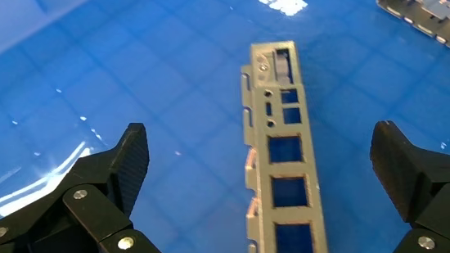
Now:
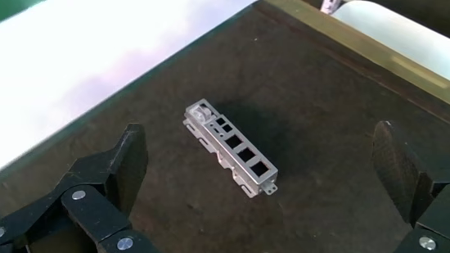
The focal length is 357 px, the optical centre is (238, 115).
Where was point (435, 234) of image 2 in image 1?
on the gripper
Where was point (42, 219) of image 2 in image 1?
on the gripper
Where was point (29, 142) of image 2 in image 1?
out of view
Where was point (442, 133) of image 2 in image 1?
out of view
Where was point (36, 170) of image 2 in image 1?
out of view
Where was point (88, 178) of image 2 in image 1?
on the gripper
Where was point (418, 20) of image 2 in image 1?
out of view
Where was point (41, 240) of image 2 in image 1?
on the gripper
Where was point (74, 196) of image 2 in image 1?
on the gripper
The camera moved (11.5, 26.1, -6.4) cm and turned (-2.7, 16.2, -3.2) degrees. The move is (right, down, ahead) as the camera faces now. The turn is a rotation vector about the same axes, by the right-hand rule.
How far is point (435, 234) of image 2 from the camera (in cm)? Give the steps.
In image 1: it moves with the camera, so can't triangulate
Estimated depth: about 8.8 cm
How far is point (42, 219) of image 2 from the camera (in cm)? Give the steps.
In image 1: it moves with the camera, so can't triangulate
Estimated depth: about 9.9 cm
